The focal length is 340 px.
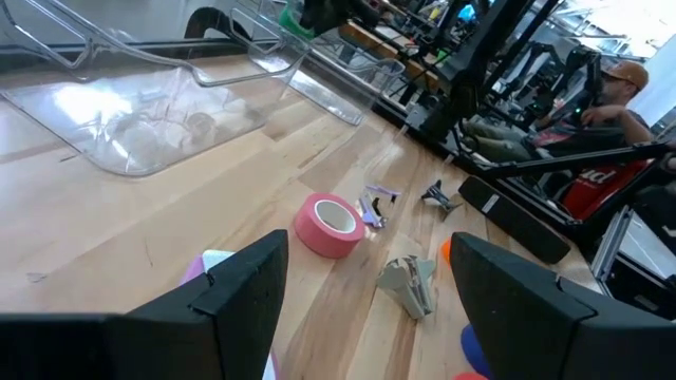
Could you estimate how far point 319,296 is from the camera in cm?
27.2

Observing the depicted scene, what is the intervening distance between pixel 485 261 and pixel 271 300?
0.181 ft

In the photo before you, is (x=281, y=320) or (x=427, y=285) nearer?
(x=281, y=320)

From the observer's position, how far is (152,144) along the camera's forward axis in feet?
1.033

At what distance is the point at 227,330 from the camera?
62mm

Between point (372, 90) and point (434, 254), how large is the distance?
476 mm

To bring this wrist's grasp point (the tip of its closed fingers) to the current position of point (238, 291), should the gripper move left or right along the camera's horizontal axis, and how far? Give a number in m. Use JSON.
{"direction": "left", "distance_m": 0.030}

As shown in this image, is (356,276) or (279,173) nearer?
(356,276)

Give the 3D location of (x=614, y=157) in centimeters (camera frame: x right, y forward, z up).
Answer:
(51.4, 63.5, 6.7)

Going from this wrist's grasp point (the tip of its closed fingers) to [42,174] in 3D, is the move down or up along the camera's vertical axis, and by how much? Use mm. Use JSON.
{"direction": "up", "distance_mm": 32}

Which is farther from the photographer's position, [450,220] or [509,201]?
[509,201]

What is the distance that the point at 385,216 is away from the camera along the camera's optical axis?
16.24 inches

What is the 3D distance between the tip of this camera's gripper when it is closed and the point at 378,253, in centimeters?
24.7

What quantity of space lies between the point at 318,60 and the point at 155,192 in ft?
1.870

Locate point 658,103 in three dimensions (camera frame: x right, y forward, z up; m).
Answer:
(3.320, 3.531, 0.936)

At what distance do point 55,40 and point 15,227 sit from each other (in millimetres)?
228

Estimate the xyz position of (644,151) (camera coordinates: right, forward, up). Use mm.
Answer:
(548, 609, 76)

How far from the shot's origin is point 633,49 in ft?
12.348

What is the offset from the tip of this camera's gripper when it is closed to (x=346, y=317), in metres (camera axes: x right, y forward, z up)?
(-0.005, 0.159, -0.078)

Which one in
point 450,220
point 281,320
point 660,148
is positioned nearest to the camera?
point 281,320

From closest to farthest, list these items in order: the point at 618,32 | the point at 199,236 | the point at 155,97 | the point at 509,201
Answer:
the point at 199,236 < the point at 155,97 < the point at 509,201 < the point at 618,32

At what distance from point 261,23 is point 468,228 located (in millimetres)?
454

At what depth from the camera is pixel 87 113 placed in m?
0.302

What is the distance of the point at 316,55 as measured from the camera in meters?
0.753

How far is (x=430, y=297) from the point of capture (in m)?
0.316

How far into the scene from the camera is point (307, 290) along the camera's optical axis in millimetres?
270

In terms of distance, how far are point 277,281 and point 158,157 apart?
0.868ft
